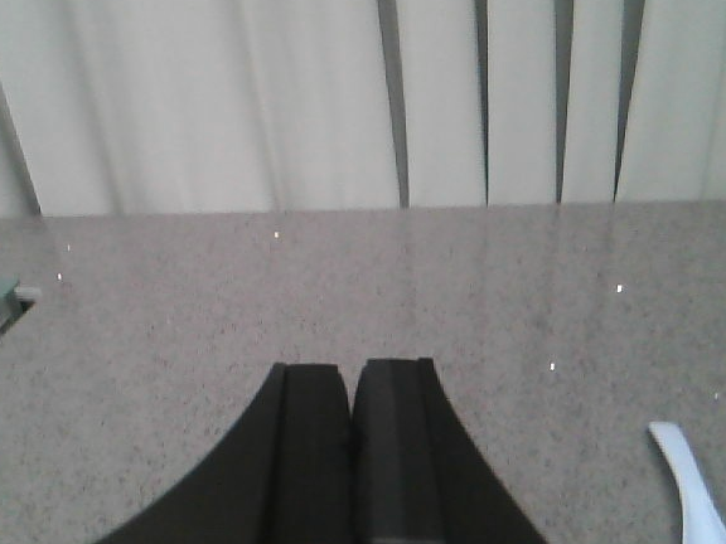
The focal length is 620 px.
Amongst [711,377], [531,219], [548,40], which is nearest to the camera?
[711,377]

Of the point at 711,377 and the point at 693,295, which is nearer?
the point at 711,377

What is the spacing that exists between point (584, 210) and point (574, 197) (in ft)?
0.091

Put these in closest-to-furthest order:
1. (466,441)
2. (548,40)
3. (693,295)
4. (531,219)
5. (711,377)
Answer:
(466,441) → (711,377) → (693,295) → (548,40) → (531,219)

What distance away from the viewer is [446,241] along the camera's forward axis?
672 millimetres

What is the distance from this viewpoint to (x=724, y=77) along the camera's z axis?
2.130 feet

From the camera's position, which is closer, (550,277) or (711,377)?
(711,377)

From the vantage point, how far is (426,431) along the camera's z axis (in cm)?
9.1

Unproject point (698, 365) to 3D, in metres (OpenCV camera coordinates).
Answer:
(0.252, 0.070, 0.482)

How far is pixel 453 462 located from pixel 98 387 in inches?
19.46

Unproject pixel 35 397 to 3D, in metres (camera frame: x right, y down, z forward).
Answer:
(-0.267, 0.102, 0.515)

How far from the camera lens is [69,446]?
0.465 meters

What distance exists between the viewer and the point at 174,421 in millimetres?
477

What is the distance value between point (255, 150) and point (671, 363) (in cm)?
50.7

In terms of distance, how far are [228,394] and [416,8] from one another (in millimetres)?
422

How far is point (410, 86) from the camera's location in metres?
0.677

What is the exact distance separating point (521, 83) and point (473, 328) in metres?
0.280

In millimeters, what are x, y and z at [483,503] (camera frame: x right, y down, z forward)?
(14, 28, 77)

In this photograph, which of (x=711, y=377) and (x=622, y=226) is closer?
(x=711, y=377)

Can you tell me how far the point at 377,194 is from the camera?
0.752 m

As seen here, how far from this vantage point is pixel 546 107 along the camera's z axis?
66.6 centimetres

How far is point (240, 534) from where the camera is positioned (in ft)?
0.222

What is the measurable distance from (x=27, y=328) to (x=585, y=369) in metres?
0.506
